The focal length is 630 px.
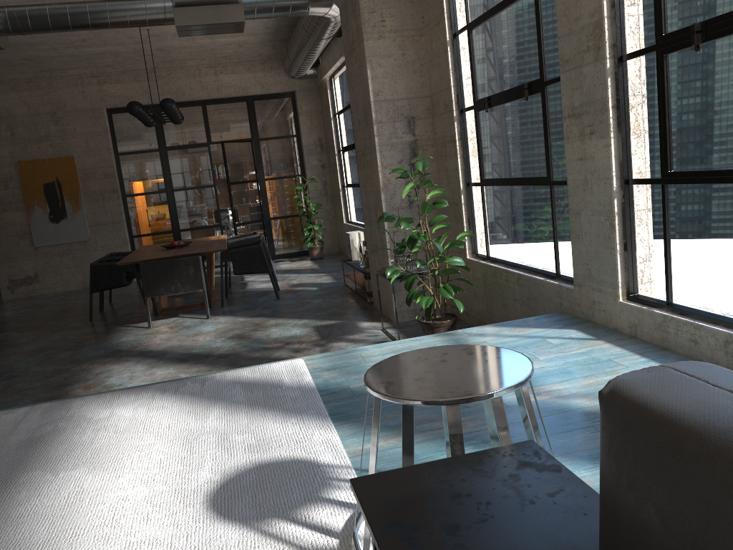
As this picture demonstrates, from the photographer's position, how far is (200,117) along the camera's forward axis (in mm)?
11747

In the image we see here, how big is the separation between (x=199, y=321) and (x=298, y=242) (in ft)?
17.4

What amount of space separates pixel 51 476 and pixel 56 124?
10.1 meters

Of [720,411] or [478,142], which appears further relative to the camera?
[478,142]

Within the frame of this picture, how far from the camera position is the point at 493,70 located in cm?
471

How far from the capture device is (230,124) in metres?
11.9

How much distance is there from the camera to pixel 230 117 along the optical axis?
38.9 ft

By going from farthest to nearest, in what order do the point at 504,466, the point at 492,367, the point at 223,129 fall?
the point at 223,129 → the point at 492,367 → the point at 504,466

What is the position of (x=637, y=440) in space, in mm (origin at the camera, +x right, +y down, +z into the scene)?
(355, 217, 831)

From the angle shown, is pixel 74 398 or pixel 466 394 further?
pixel 74 398

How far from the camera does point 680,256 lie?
3.04 m

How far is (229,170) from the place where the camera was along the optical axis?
1150 cm

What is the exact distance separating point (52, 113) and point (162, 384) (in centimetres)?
931

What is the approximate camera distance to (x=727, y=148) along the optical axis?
266 cm

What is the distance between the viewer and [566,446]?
7.27ft

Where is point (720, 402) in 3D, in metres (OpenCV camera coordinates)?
(0.44, 0.16, 0.79)

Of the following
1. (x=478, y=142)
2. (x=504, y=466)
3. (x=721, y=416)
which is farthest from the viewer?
(x=478, y=142)

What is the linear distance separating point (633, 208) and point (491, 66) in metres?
1.91

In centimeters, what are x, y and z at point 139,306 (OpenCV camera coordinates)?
(-315, 44, 882)

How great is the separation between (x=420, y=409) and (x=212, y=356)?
344 cm

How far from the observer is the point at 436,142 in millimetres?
5961

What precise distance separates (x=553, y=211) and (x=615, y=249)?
78 centimetres
